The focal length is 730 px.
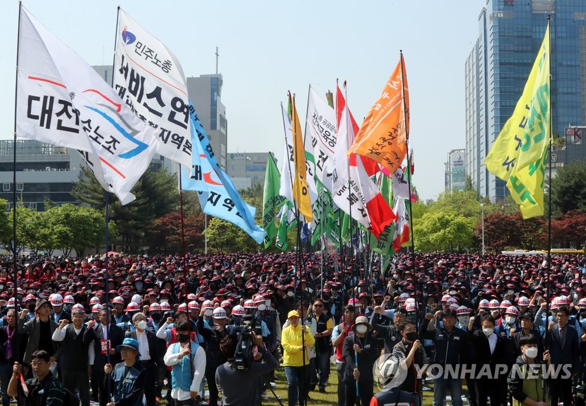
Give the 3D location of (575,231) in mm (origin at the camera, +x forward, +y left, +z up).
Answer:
(65562, -25589, -2536)

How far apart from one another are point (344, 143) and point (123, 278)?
991 centimetres

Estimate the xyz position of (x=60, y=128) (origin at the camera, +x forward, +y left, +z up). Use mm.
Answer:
(8117, 2604, 833)

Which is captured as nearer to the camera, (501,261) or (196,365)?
(196,365)

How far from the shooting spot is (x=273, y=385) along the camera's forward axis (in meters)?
13.4

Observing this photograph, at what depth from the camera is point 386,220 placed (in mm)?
14047

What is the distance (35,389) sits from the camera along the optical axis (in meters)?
6.93

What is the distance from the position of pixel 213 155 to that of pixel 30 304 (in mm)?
4311

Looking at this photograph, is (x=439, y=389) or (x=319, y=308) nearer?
(x=439, y=389)

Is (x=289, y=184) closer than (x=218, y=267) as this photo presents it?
Yes

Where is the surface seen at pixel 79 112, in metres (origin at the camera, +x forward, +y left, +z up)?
(8.59, 2.53, 1.07)

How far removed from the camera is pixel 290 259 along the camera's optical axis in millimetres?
37500

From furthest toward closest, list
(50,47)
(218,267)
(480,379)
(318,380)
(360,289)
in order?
(218,267) → (360,289) → (318,380) → (480,379) → (50,47)

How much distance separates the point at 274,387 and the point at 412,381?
16.9 ft

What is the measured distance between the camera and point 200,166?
1277cm

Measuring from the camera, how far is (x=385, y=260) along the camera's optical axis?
67.1 feet

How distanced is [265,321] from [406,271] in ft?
52.6

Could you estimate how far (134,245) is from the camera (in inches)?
2719

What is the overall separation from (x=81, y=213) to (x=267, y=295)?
4428 centimetres

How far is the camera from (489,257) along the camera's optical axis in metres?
40.6

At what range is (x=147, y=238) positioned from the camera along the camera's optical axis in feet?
221

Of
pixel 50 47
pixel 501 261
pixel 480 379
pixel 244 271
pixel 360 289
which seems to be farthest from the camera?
pixel 501 261

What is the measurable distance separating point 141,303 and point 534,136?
788cm
